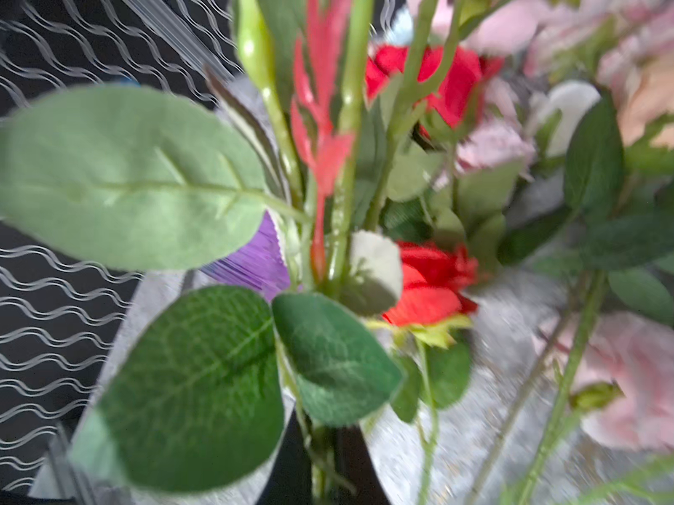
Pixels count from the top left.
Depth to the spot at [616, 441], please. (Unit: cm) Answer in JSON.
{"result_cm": 17.4}
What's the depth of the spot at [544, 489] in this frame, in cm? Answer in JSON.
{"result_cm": 18.8}
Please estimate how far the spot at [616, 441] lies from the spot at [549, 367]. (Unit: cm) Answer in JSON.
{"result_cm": 4.3}
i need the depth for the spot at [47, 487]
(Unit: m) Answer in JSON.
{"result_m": 0.460}
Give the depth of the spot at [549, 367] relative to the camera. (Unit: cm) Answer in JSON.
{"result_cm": 20.3}
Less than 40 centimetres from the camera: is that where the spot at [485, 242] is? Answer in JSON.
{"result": true}
